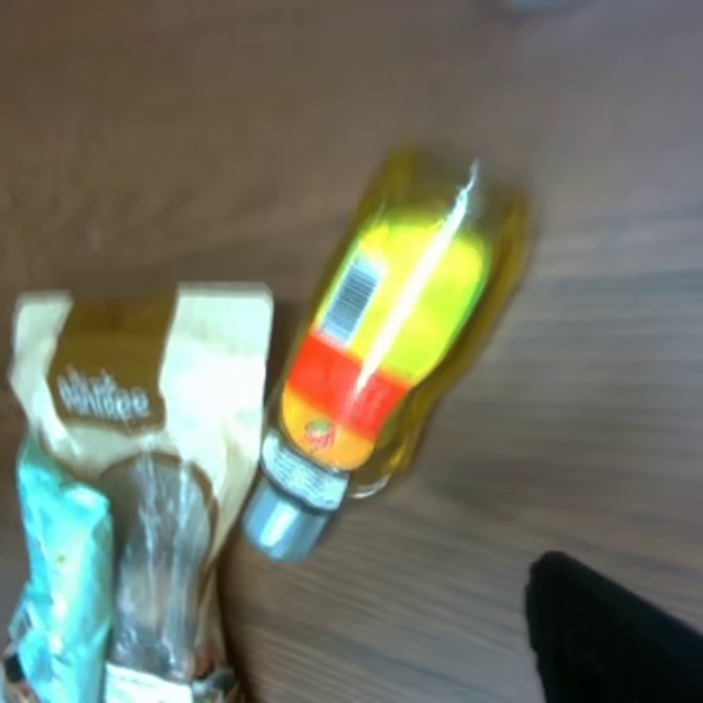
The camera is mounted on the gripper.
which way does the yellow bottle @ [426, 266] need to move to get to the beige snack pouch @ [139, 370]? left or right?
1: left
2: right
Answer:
1: left
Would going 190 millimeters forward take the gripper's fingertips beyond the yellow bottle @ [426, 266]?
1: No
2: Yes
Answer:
2: Yes
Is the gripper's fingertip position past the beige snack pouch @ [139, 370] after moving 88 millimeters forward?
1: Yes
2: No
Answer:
2: No
